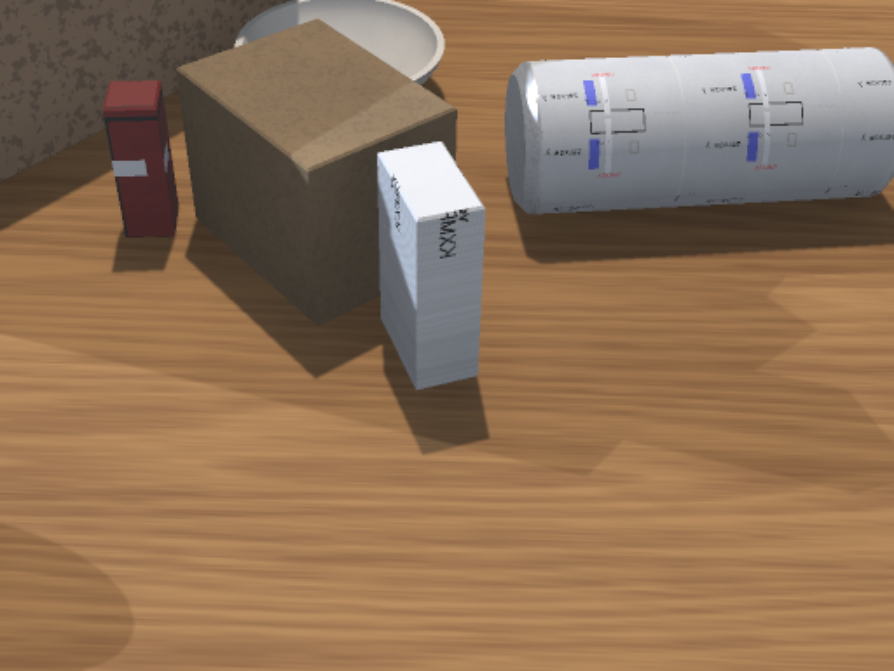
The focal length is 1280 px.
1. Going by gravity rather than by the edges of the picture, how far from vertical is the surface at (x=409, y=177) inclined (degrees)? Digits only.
90
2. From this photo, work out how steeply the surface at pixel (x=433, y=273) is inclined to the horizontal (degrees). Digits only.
90
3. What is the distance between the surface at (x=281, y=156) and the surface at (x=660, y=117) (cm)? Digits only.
13.1
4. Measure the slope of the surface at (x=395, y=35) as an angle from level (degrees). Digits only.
45
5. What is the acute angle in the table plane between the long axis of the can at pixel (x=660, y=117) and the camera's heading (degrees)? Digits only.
83
